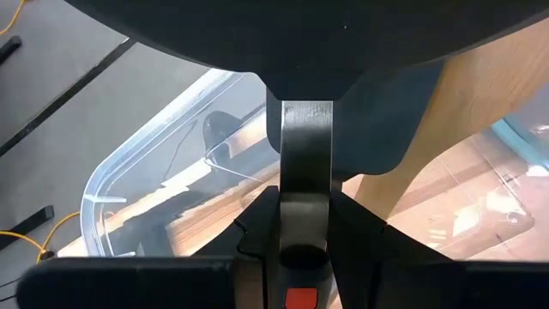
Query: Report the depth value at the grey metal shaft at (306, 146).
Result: 85 millimeters.
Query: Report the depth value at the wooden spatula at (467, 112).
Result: 114 millimeters.
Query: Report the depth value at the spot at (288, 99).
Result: 82 millimeters.
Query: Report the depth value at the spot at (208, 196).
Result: 293 millimeters.
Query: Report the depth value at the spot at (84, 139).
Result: 1662 millimeters.
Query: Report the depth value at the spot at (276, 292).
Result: 93 millimeters.
